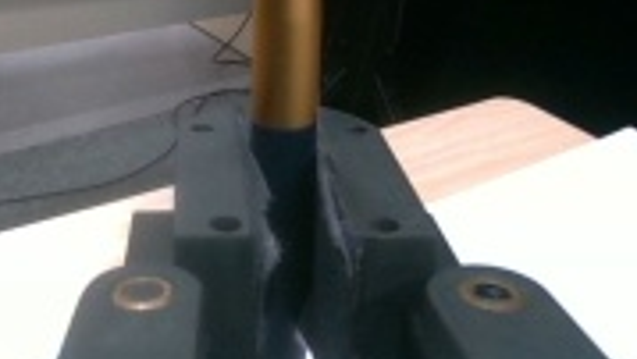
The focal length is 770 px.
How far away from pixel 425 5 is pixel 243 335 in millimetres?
1514

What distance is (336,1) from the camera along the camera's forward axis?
1.462 metres

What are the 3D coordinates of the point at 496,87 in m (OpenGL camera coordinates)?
(0.327, 0.177, -1.507)

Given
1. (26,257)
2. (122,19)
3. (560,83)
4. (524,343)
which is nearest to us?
(524,343)

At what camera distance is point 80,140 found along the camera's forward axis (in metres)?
1.712

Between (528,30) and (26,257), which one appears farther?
(528,30)

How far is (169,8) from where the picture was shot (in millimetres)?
1710

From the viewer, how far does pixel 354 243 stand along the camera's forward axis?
0.077m

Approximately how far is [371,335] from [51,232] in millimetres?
364

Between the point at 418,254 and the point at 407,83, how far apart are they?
160.8cm

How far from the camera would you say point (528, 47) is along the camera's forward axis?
144.2 cm

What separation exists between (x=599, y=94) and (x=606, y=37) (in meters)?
0.096

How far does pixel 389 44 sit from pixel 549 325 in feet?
5.023

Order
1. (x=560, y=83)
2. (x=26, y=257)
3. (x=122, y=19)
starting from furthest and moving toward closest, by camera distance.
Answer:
1. (x=122, y=19)
2. (x=560, y=83)
3. (x=26, y=257)

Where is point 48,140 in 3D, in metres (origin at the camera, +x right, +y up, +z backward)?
(-0.615, 0.088, -1.680)

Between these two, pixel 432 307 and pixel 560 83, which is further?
pixel 560 83

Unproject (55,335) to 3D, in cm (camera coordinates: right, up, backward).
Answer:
(-12.1, -7.2, -34.4)

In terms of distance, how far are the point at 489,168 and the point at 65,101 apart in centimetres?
141.8

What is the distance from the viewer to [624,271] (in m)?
0.464

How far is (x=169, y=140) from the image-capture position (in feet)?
5.907

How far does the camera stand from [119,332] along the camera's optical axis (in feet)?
0.206

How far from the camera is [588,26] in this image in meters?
1.351

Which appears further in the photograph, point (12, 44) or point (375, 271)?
point (12, 44)
